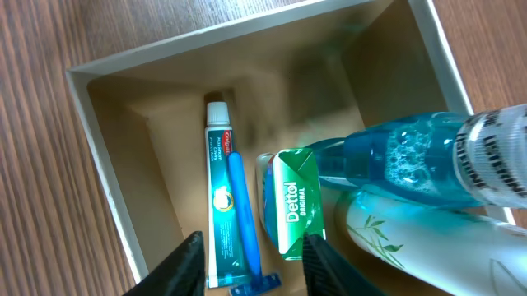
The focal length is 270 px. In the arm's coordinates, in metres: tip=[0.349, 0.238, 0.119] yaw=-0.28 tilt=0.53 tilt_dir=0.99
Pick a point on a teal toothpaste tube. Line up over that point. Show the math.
Teal toothpaste tube: pixel (217, 197)
Going straight down, the gripper lands at: (236, 203)
Error right in the picture: about -0.014 m
Error up in the picture: about 0.004 m
Picture right, in the arm's axes = (cos(yaw), sin(yaw)) = (cos(-0.28), sin(-0.28)) = (0.961, -0.276)
Picture up, in the arm's axes = (-sin(yaw), cos(yaw)) = (0.276, 0.961)
Move = error right * picture right + error up * picture up = -0.014 * (0.961, -0.276) + 0.004 * (0.276, 0.961) = (-0.012, 0.008) m
Goal = tip + move = (0.349, 0.238) + (-0.012, 0.008) = (0.337, 0.246) m
Distance to move = sqrt((-0.012)^2 + 0.008^2) = 0.014 m
Lined up already (within 0.02 m)? 0.014 < 0.02, so yes
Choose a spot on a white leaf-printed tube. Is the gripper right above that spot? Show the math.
White leaf-printed tube: pixel (412, 238)
Going straight down, the gripper lands at: (236, 203)
Error right in the picture: about 0.078 m
Error up in the picture: about -0.006 m
Picture right, in the arm's axes = (cos(yaw), sin(yaw)) = (cos(-0.28), sin(-0.28)) = (0.961, -0.276)
Picture up, in the arm's axes = (-sin(yaw), cos(yaw)) = (0.276, 0.961)
Move = error right * picture right + error up * picture up = 0.078 * (0.961, -0.276) + (-0.006) * (0.276, 0.961) = (0.073, -0.027) m
Goal = tip + move = (0.349, 0.238) + (0.073, -0.027) = (0.422, 0.211) m
Distance to move = sqrt(0.073^2 + (-0.027)^2) = 0.078 m
Lined up (within 0.02 m)? 0.078 >= 0.02, so no
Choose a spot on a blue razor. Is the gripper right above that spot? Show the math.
Blue razor: pixel (243, 218)
Going straight down, the gripper lands at: (236, 203)
Error right in the picture: about 0.006 m
Error up in the picture: about -0.011 m
Picture right, in the arm's axes = (cos(yaw), sin(yaw)) = (cos(-0.28), sin(-0.28)) = (0.961, -0.276)
Picture up, in the arm's axes = (-sin(yaw), cos(yaw)) = (0.276, 0.961)
Move = error right * picture right + error up * picture up = 0.006 * (0.961, -0.276) + (-0.011) * (0.276, 0.961) = (0.003, -0.012) m
Goal = tip + move = (0.349, 0.238) + (0.003, -0.012) = (0.352, 0.226) m
Distance to move = sqrt(0.003^2 + (-0.012)^2) = 0.012 m
Lined up (within 0.02 m)? 0.012 < 0.02, so yes
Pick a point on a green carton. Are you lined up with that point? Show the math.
Green carton: pixel (297, 201)
Going straight down, the gripper lands at: (236, 203)
Error right in the picture: about 0.026 m
Error up in the picture: about 0.011 m
Picture right, in the arm's axes = (cos(yaw), sin(yaw)) = (cos(-0.28), sin(-0.28)) = (0.961, -0.276)
Picture up, in the arm's axes = (-sin(yaw), cos(yaw)) = (0.276, 0.961)
Move = error right * picture right + error up * picture up = 0.026 * (0.961, -0.276) + 0.011 * (0.276, 0.961) = (0.028, 0.003) m
Goal = tip + move = (0.349, 0.238) + (0.028, 0.003) = (0.377, 0.241) m
Distance to move = sqrt(0.028^2 + 0.003^2) = 0.028 m
Lined up (within 0.02 m)? 0.028 >= 0.02, so no
